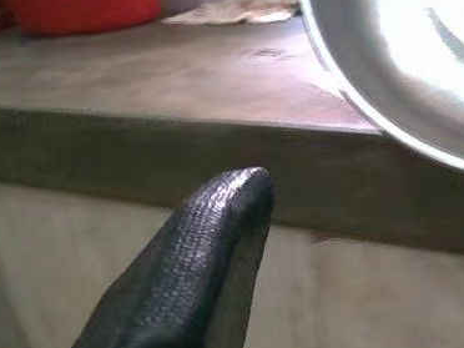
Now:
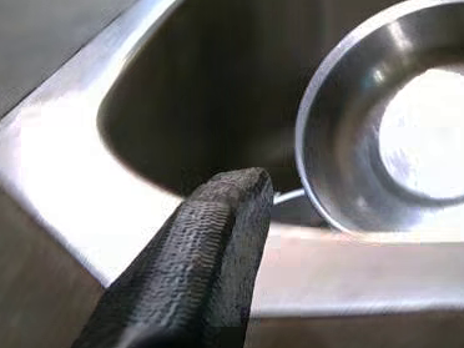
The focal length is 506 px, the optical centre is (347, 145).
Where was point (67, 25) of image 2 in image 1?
hidden
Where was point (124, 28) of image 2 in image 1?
hidden
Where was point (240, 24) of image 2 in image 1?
hidden
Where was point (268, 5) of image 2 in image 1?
hidden
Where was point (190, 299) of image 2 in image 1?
on the gripper
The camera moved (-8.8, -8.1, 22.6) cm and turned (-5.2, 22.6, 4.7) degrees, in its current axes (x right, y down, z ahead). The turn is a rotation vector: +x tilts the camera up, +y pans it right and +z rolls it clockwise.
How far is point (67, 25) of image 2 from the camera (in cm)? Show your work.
Same point in image 1: hidden, so can't triangulate
Estimated depth ≈ 28.4 cm
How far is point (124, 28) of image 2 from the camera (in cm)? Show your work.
Same point in image 1: hidden, so can't triangulate
Estimated depth ≈ 28.0 cm
